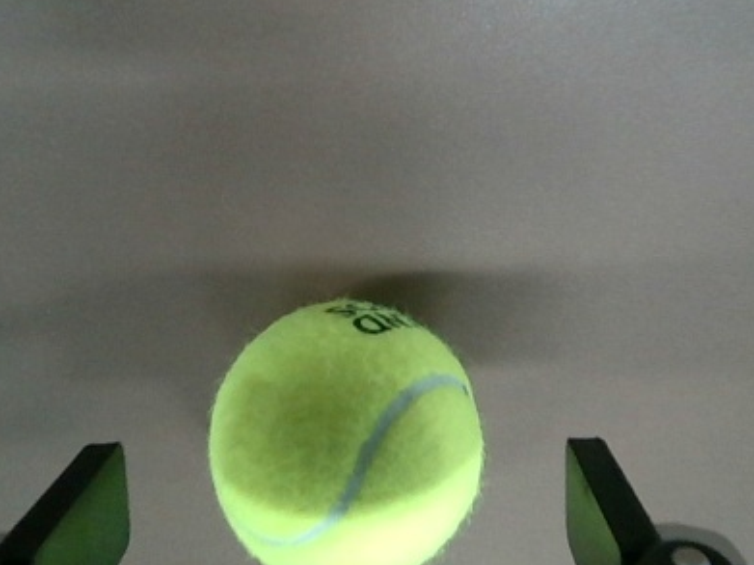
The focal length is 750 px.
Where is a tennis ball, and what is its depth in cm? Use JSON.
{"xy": [346, 454], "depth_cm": 16.6}
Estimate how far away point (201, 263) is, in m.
0.213
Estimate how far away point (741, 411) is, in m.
0.238
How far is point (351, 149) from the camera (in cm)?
20.4
